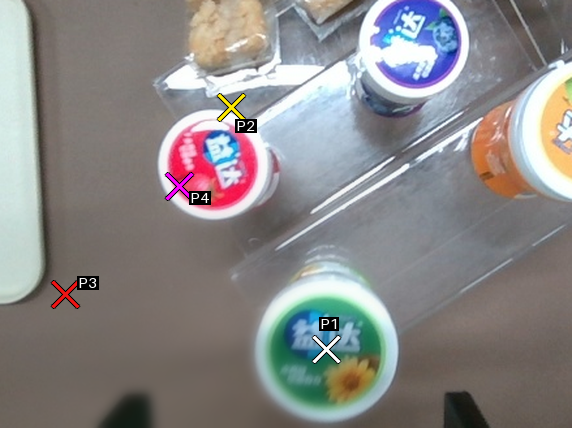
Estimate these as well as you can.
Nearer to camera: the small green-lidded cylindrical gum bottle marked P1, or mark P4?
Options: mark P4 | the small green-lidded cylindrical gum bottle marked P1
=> the small green-lidded cylindrical gum bottle marked P1
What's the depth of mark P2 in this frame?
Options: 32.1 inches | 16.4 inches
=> 16.4 inches
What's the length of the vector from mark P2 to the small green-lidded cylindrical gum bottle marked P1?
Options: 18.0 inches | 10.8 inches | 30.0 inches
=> 10.8 inches
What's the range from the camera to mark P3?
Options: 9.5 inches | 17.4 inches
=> 17.4 inches
